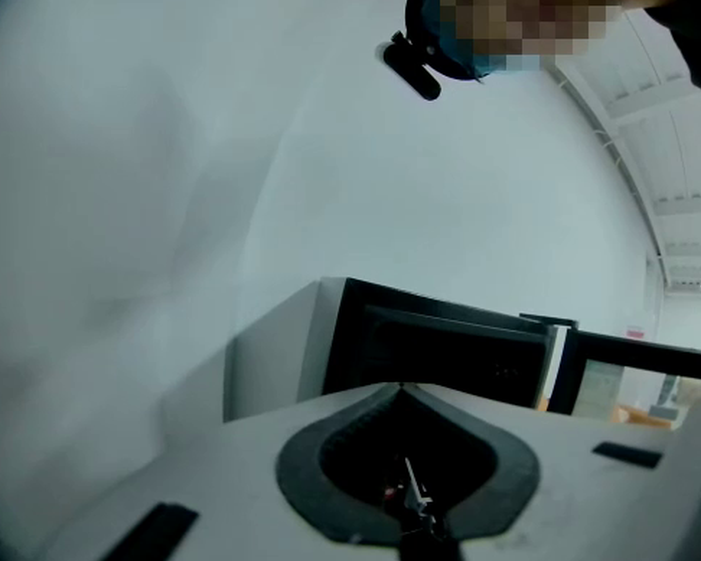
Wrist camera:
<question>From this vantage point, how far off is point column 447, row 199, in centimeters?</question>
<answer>58.4</answer>
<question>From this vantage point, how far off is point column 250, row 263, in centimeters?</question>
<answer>46.5</answer>
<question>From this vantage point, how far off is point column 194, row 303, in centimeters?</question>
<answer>41.7</answer>
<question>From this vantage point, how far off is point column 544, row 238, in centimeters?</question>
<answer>70.4</answer>
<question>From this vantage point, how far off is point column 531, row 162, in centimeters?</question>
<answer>67.8</answer>
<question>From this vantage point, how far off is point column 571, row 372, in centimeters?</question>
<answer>22.6</answer>
